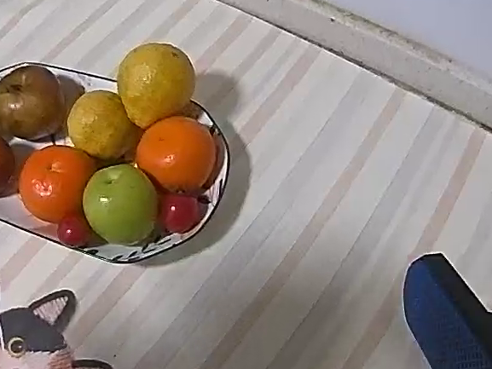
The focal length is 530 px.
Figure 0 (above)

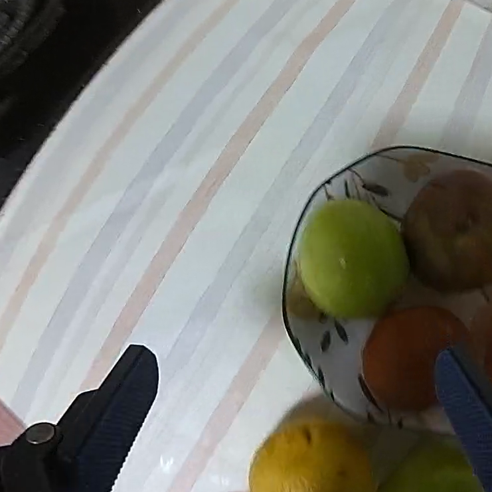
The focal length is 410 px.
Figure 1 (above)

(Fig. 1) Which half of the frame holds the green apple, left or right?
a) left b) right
b
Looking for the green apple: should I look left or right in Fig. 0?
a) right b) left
b
